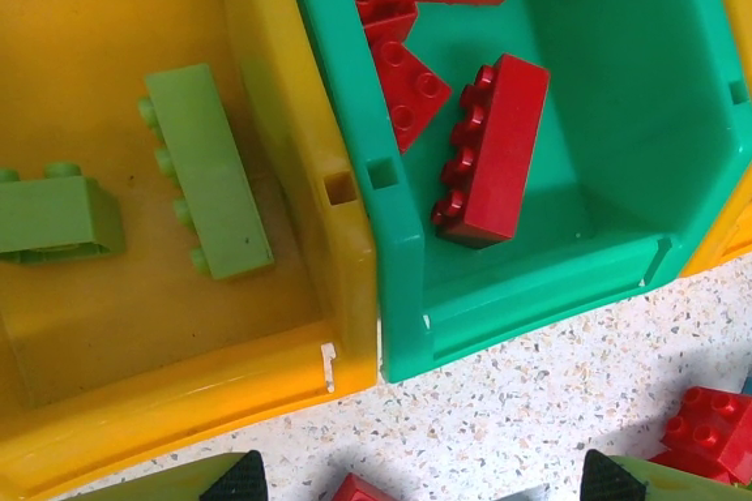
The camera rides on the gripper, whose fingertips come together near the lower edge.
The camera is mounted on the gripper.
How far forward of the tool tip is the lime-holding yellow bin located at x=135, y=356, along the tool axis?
about 7.6 centimetres
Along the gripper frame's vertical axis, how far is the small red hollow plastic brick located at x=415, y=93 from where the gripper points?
up 5.5 centimetres
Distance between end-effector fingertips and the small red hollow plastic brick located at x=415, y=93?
about 13.5 centimetres
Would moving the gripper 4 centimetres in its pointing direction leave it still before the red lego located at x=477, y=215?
yes
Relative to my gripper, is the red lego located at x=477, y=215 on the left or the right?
right
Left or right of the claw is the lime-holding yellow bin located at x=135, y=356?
left
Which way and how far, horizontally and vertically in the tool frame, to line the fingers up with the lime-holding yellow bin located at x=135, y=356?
left 10.0 centimetres, down 2.6 centimetres
